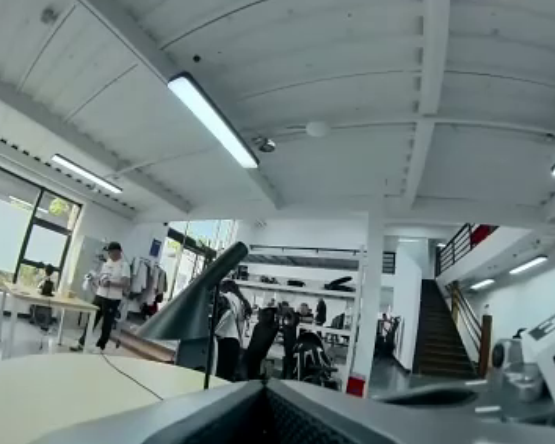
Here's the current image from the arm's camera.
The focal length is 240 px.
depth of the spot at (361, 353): 2.2 m.
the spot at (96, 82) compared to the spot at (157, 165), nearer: The spot at (96, 82).
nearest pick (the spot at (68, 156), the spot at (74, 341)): The spot at (74, 341).
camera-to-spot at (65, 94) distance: 1.6 m.
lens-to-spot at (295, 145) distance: 2.2 m.
